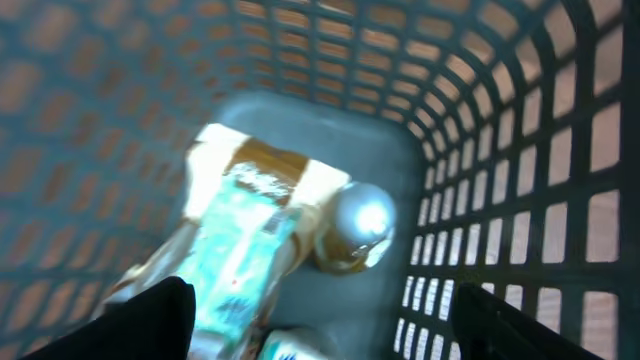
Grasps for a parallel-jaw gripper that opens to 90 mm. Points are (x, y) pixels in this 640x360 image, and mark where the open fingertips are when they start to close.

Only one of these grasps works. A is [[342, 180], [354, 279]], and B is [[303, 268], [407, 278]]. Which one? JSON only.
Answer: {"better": "A", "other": "slips"}

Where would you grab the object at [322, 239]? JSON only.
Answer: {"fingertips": [[309, 205], [400, 262]]}

